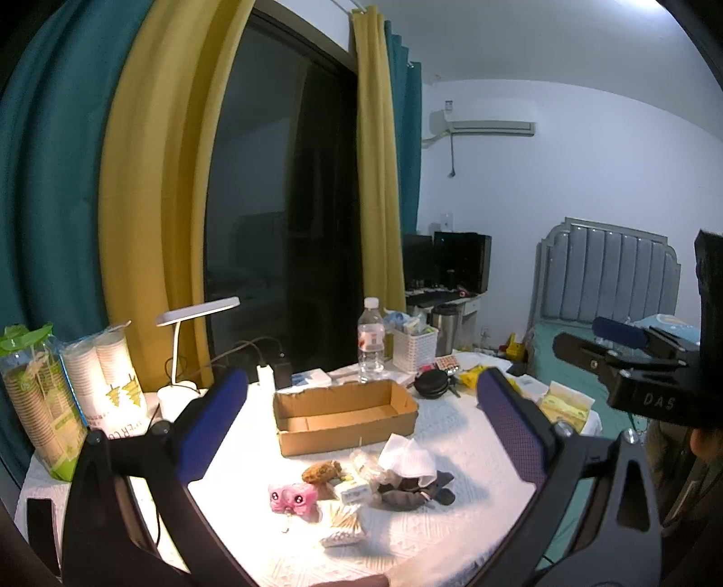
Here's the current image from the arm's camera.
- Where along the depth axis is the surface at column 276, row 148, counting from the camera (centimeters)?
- about 100.9 cm
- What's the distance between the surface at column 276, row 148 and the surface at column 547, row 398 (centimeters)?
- about 124.6 cm
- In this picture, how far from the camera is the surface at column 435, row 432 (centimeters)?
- about 48.6 cm
